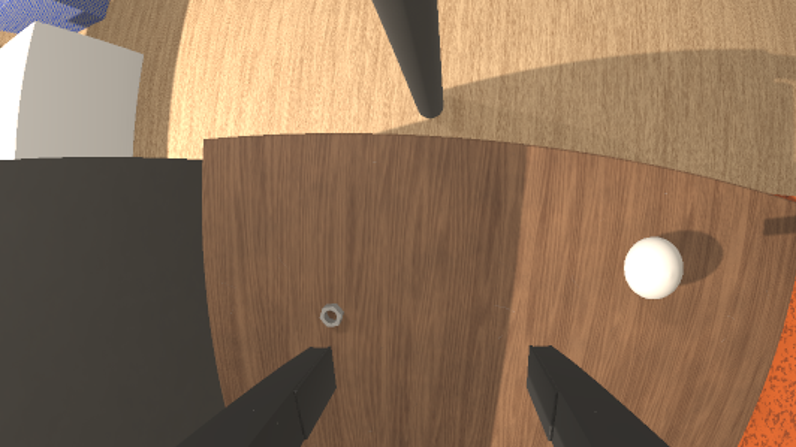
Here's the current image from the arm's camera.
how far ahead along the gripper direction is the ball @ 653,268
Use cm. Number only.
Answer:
16.1
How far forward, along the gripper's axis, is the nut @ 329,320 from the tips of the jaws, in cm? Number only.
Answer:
21.2
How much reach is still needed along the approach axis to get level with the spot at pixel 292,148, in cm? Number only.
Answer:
20.9
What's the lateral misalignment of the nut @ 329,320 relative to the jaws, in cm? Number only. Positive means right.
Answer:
-10.5
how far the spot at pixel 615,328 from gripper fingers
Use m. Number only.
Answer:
0.286
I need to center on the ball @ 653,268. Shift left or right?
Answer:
right
